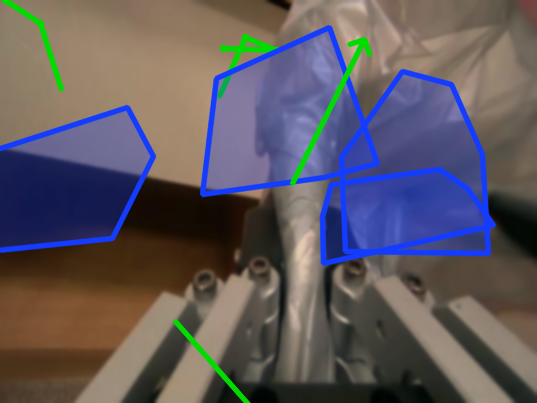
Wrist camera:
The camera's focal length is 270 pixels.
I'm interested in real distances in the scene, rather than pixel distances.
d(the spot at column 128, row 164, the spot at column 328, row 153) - 0.197 meters
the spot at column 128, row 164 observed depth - 0.244 meters
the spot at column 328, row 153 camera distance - 0.119 meters
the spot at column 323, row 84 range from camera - 0.118 meters
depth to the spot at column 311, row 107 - 0.118 meters
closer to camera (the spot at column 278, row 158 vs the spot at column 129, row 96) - the spot at column 278, row 158
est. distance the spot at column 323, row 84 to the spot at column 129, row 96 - 0.173 meters
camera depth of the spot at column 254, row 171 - 0.280 meters
